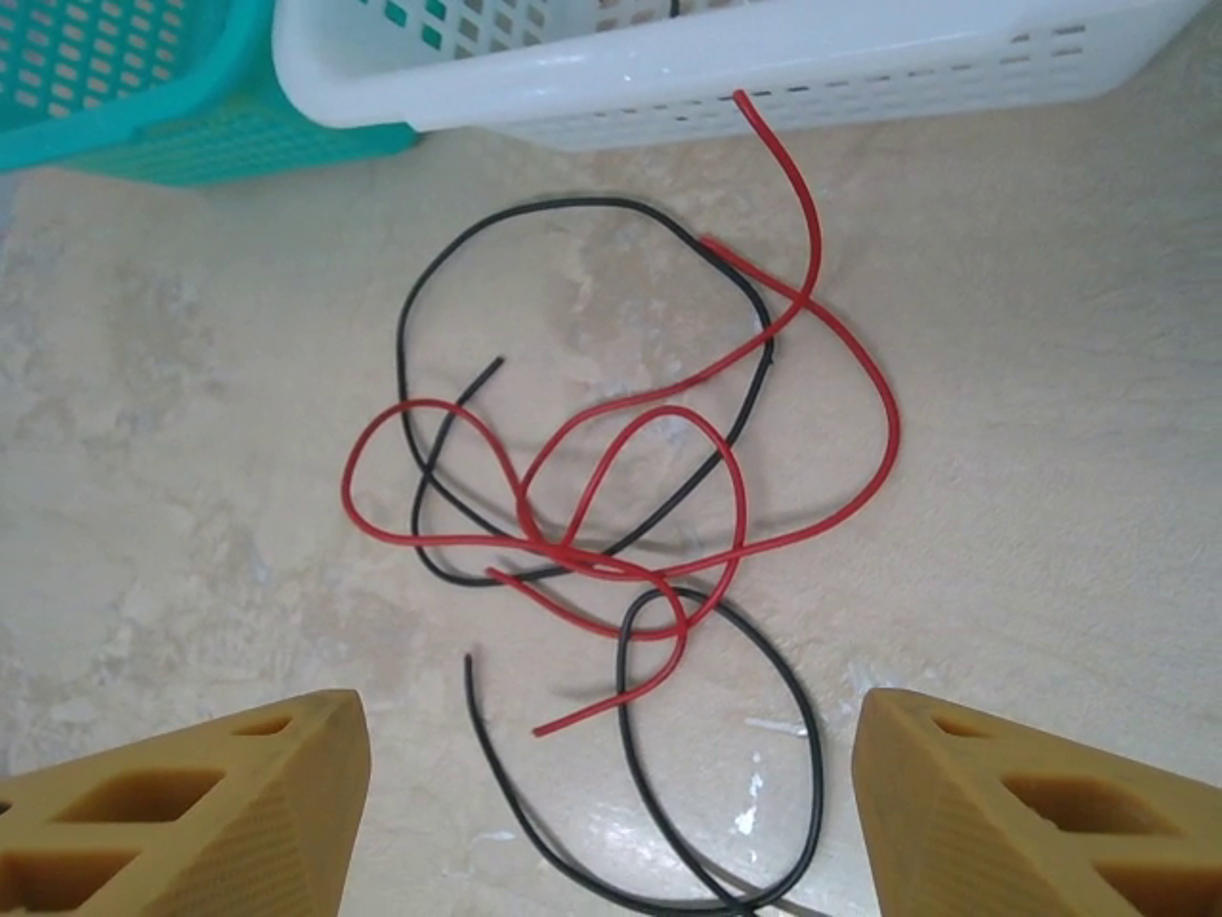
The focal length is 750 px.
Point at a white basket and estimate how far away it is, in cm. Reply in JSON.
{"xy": [569, 75], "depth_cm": 17.1}
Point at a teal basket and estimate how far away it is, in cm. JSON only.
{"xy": [142, 62], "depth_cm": 41.1}
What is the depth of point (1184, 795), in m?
0.066
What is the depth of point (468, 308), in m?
0.314
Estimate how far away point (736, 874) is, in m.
0.234
